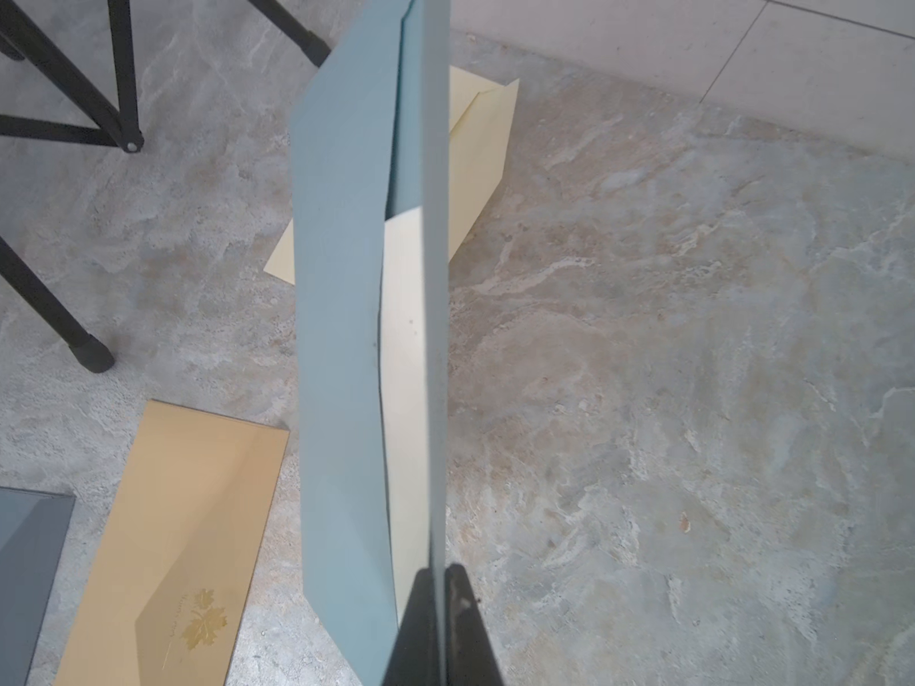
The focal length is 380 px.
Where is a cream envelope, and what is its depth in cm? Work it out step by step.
Position in the image: (163, 603)
Opposite edges: (101, 540), (251, 579)
Size in the image = sqrt((251 - 101)^2 + (579 - 540)^2) = 155 px
Real size ≈ 11.1 cm
Depth = focal length * real size / size in the image = 380 * 11.1 / 155 = 27.2 cm
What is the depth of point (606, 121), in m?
0.321
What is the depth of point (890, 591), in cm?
23.9
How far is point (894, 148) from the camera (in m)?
0.286
